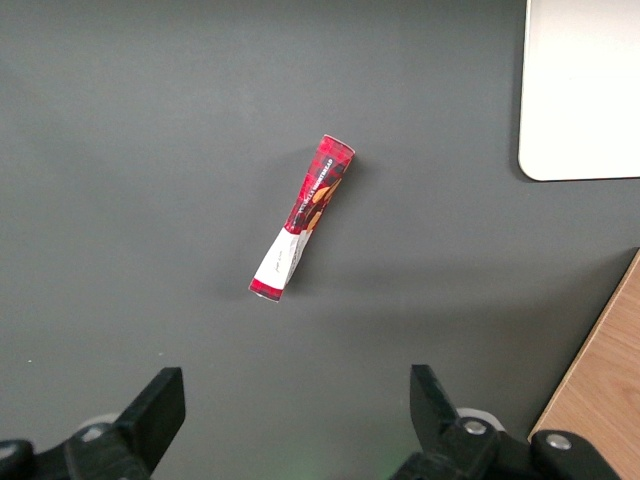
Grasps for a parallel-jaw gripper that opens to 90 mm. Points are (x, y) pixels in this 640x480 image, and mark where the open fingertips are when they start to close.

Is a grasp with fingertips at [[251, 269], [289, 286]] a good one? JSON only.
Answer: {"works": false, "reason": "off_balance"}

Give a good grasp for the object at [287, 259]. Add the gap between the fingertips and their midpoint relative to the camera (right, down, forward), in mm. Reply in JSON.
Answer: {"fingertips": [[285, 207], [322, 225]], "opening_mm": 57, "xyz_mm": [-27, -41, 549]}

